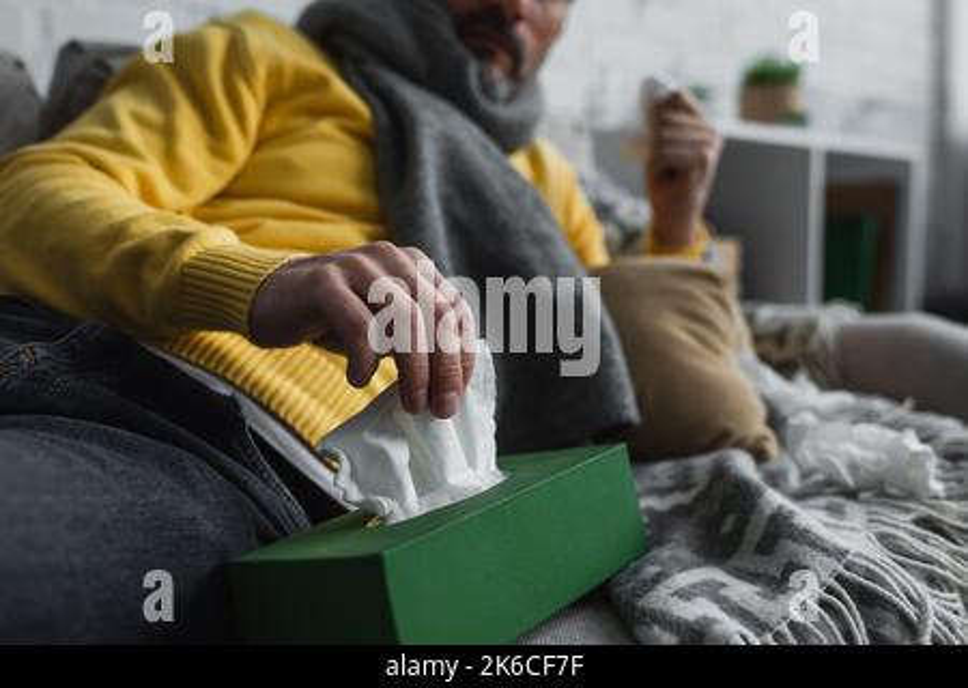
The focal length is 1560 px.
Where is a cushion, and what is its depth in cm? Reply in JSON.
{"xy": [685, 360], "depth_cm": 131.6}
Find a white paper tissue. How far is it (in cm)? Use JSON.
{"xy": [418, 452], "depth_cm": 89.5}
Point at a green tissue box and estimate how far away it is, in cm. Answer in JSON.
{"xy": [450, 562], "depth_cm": 81.9}
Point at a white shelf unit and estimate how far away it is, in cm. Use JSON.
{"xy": [794, 205], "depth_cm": 231.4}
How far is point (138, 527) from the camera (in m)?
0.83
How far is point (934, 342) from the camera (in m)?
1.48
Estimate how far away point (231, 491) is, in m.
0.91
